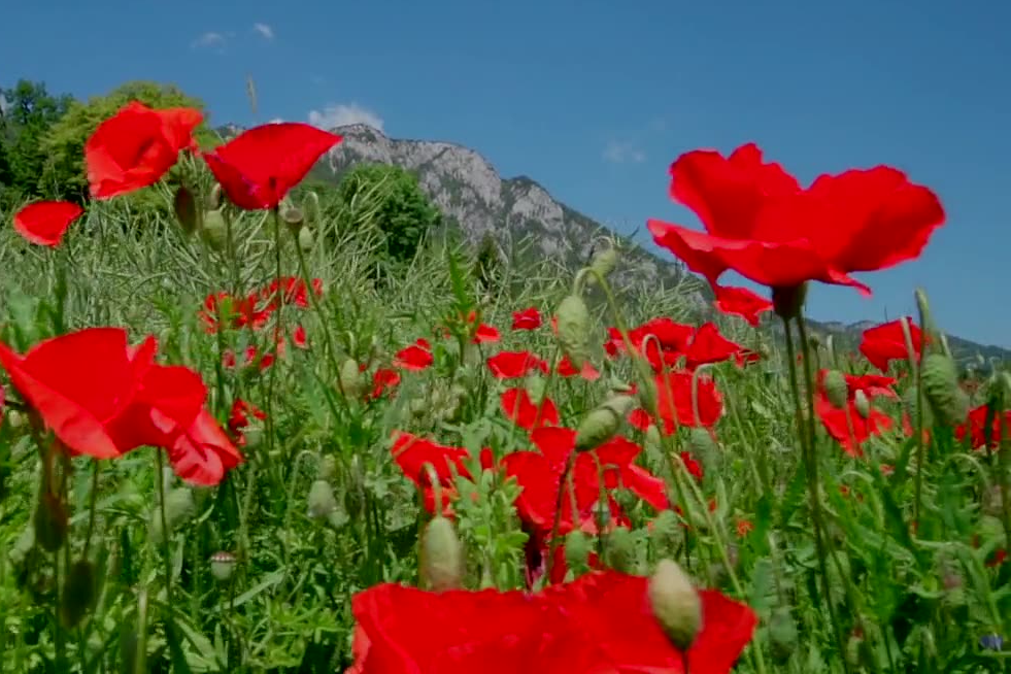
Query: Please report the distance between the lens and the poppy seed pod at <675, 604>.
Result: 368 mm
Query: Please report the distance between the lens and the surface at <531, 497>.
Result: 577 mm
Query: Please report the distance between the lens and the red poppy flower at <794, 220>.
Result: 493 mm
